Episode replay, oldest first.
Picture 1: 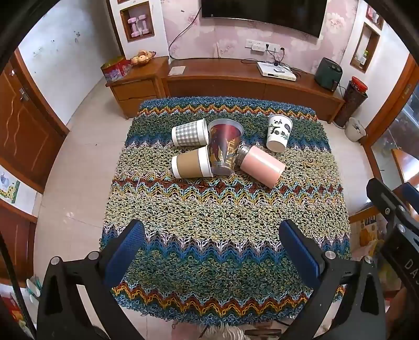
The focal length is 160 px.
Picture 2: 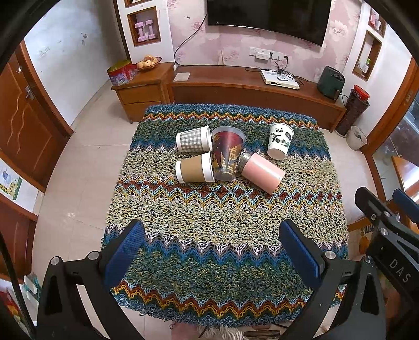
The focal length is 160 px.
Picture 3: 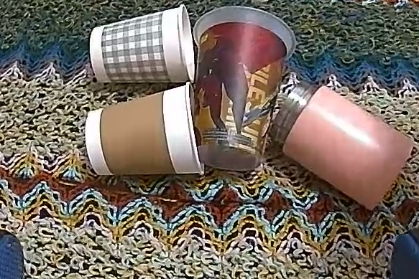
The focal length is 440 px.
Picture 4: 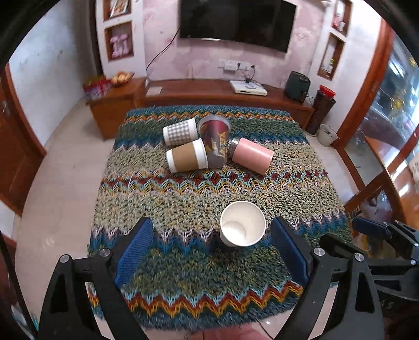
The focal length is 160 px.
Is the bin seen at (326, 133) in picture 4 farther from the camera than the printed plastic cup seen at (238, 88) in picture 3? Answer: yep
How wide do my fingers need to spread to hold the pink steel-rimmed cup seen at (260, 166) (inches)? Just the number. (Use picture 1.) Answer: 2.5
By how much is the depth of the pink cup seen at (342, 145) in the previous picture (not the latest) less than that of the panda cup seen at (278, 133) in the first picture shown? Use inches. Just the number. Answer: 2.2
